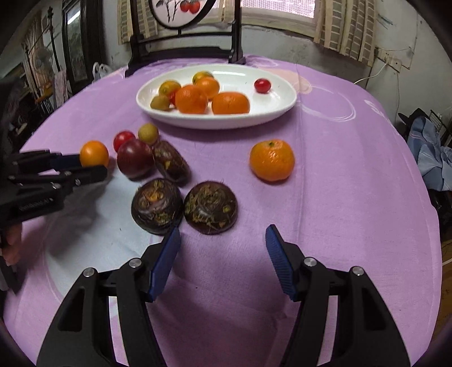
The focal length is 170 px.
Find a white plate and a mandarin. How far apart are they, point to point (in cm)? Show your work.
White plate: pixel (269, 112), depth ~ 17.3 cm
Mandarin: pixel (272, 158), depth ~ 14.4 cm
Offset across the image ~ 5.6 cm
Depth offset = 17.3 - 14.4 = 2.9 cm
Total distance = sqrt(offset across the image**2 + depth offset**2) = sqrt(5.6**2 + 2.9**2) = 6.3 cm
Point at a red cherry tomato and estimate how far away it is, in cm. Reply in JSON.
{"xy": [262, 85], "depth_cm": 26.0}
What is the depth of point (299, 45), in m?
0.67
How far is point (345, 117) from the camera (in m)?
0.23
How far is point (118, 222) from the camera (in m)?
0.13
